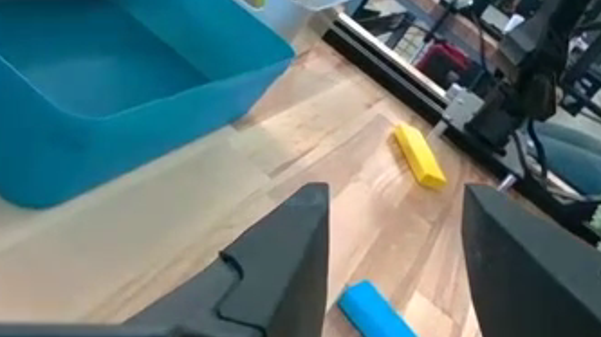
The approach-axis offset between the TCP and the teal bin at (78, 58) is 29.8 centimeters.
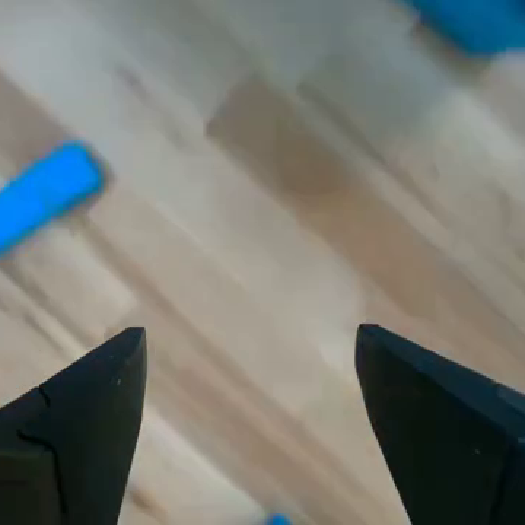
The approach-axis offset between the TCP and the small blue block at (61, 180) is 14.2 centimeters.
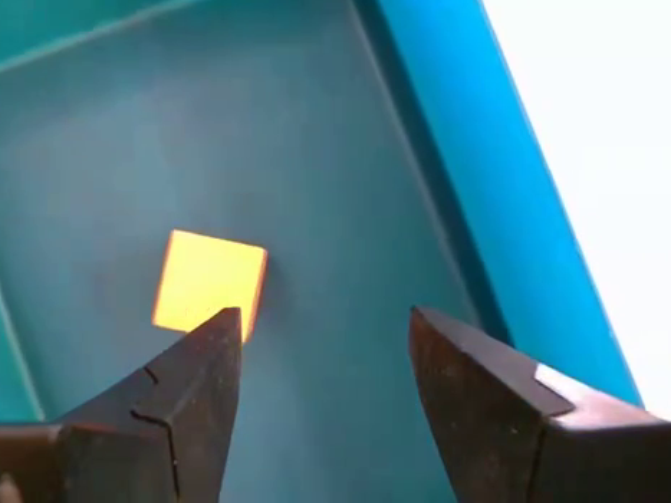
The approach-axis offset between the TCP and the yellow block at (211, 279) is 3.6 centimeters.
